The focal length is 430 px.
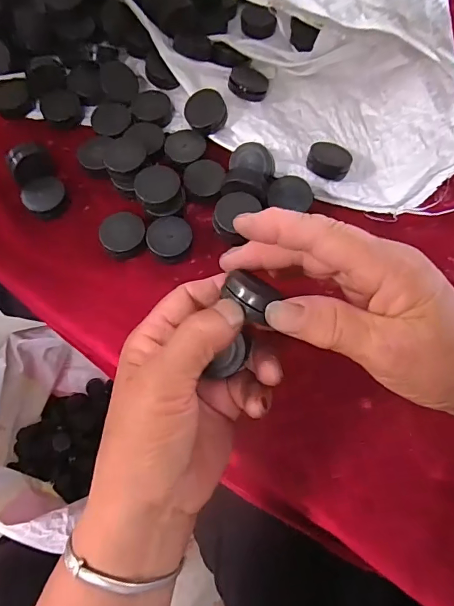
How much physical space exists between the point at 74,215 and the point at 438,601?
343mm

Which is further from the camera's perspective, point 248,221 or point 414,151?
point 414,151

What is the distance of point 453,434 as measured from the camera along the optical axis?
262 mm

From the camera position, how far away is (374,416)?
0.27 metres

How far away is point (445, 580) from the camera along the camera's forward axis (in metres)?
0.24

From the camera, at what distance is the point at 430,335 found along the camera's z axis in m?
0.18

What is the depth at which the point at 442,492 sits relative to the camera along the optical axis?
25.4 cm

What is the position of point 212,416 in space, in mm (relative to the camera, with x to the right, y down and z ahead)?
(-8, 61, 229)

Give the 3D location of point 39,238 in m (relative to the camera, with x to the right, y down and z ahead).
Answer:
(-0.138, -0.048, 0.315)

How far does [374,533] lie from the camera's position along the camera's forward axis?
0.819 ft

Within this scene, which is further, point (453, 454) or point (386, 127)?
point (386, 127)

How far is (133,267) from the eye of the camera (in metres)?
0.31

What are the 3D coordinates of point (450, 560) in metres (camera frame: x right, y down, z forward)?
(0.127, 0.146, 0.242)

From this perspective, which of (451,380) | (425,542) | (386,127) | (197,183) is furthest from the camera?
(386,127)

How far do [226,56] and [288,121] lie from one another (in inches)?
3.14

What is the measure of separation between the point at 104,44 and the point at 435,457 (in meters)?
0.41

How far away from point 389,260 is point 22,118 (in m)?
0.33

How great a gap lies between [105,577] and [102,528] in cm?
2.2

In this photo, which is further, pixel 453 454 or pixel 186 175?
pixel 186 175

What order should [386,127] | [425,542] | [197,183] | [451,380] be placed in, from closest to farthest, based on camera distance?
[451,380]
[425,542]
[197,183]
[386,127]

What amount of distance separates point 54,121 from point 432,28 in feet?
0.93

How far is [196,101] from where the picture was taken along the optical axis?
0.34m

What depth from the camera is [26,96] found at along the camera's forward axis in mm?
354
